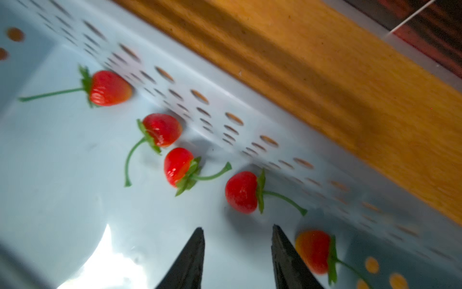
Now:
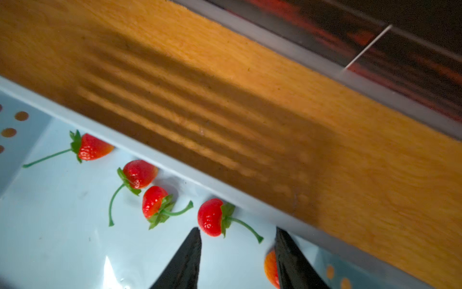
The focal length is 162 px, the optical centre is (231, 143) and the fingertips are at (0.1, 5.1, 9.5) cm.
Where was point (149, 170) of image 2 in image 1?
[173, 127]
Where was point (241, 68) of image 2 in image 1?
[281, 14]
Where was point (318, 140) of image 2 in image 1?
[361, 105]
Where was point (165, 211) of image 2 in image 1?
[194, 175]
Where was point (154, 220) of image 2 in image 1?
[182, 185]
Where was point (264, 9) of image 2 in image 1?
out of view
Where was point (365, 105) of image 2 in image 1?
[413, 72]
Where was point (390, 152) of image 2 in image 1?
[434, 125]
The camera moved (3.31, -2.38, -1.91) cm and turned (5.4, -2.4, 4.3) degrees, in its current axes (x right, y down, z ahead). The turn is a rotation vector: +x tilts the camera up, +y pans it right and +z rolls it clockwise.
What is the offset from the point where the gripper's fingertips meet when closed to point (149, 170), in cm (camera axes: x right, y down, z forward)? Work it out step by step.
In image 1: (173, 127)
Lens distortion: small
With the camera's turn undone = (173, 127) rotated by (-5.4, 2.4, -4.3) degrees = (180, 146)
Parallax in x = 180 - 149 = 31 px
Pixels from centre = 180 - 231 = -51 px
Depth = (focal length × move right - pixels from centre × move ahead) / parallax = (162 × 3.31 - (-51) × (-1.91)) / 31 = (536.22 - 97.41) / 31 = 438.81 / 31 = 14.2 cm
Right of the camera ≈ -7.3 cm
Down from the camera ≈ 2.2 cm
From the fingertips = (right, down, depth) - fingertips = (-7.3, 2.2, 14.2) - (0.1, 5.1, 9.5) = (-7.4, -2.9, 4.7) cm
Between the fingers? no
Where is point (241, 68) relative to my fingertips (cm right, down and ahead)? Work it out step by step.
In image 1: (281, 14)
Lens distortion: small
With the camera's turn undone = (281, 14) rotated by (-5.4, 2.4, -4.3) degrees = (276, 33)
Parallax in x = 276 - 241 = 35 px
Pixels from centre = 276 - 231 = 45 px
Depth = (focal length × move right - pixels from centre × move ahead) / parallax = (162 × 3.31 - 45 × (-1.91)) / 35 = (536.22 - (-85.95)) / 35 = 622.17 / 35 = 17.8 cm
Right of the camera ≈ 1.1 cm
Down from the camera ≈ -7.7 cm
From the fingertips = (right, down, depth) - fingertips = (1.1, -7.7, 17.8) - (0.1, 5.1, 9.5) = (1.0, -12.8, 8.3) cm
Between the fingers? no
